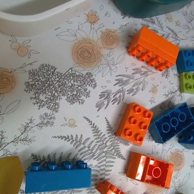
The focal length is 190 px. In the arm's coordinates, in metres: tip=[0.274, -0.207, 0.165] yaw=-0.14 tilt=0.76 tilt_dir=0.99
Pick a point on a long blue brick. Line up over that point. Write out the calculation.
Long blue brick: pixel (57, 176)
Where the gripper would land: (70, 148)
Error right in the picture ~ -0.017 m
Error up in the picture ~ -0.025 m
Picture right, in the arm's axes = (cos(yaw), sin(yaw)) = (cos(-0.14), sin(-0.14)) = (0.990, -0.140)
Picture up, in the arm's axes = (-sin(yaw), cos(yaw)) = (0.140, 0.990)
Move = error right * picture right + error up * picture up = -0.017 * (0.990, -0.140) + (-0.025) * (0.140, 0.990) = (-0.020, -0.022) m
New position = tip + move = (0.274, -0.207) + (-0.020, -0.022) = (0.254, -0.229) m
Length of the move = sqrt((-0.020)**2 + (-0.022)**2) = 0.030 m
Already lined up (within 0.02 m)? 0.030 >= 0.02, so no
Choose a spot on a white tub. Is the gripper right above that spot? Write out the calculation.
White tub: pixel (28, 10)
Where the gripper would land: (70, 148)
Error right in the picture ~ -0.059 m
Error up in the picture ~ 0.165 m
Picture right, in the arm's axes = (cos(yaw), sin(yaw)) = (cos(-0.14), sin(-0.14)) = (0.990, -0.140)
Picture up, in the arm's axes = (-sin(yaw), cos(yaw)) = (0.140, 0.990)
Move = error right * picture right + error up * picture up = -0.059 * (0.990, -0.140) + 0.165 * (0.140, 0.990) = (-0.035, 0.172) m
New position = tip + move = (0.274, -0.207) + (-0.035, 0.172) = (0.239, -0.035) m
Length of the move = sqrt((-0.035)**2 + 0.172**2) = 0.176 m
Lined up (within 0.02 m)? 0.176 >= 0.02, so no
